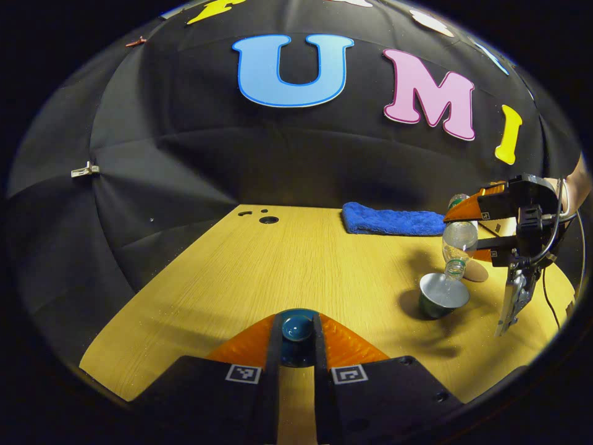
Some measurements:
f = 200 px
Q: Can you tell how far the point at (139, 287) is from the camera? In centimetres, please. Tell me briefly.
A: The depth is 54.1 centimetres.
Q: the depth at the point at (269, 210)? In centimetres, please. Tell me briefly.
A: 63.6 centimetres.
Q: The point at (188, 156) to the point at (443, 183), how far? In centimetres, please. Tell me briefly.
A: roughly 83.2 centimetres
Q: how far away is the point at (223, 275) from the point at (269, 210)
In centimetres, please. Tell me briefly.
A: Just about 36.0 centimetres.
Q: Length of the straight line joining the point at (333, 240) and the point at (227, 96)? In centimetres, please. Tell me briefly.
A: approx 52.1 centimetres
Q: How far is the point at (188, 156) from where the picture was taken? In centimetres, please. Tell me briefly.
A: The camera is 52.2 centimetres from the point at (188, 156).
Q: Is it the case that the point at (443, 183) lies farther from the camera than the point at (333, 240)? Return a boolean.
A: true
